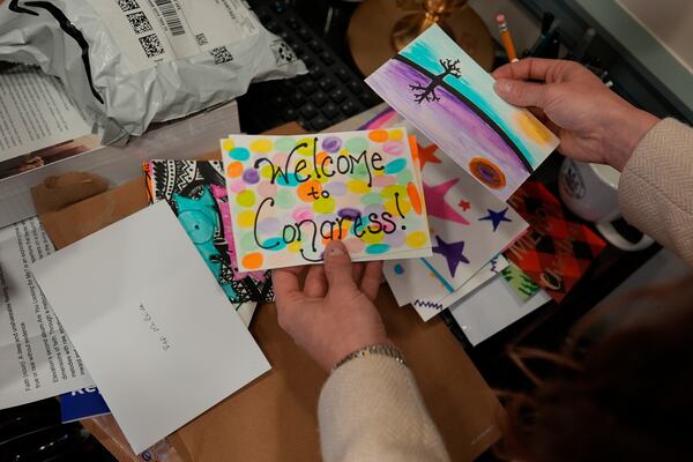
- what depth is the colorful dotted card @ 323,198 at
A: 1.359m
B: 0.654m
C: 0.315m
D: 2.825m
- B
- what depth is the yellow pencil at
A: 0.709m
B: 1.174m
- A
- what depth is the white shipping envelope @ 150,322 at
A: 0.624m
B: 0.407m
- A
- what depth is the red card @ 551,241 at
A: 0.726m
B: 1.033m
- A
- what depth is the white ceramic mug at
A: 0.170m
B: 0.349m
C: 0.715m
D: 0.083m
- C
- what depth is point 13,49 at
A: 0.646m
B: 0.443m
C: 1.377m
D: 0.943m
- A
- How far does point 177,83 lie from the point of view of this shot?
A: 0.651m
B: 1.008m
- A
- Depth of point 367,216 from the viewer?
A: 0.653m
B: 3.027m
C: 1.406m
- A
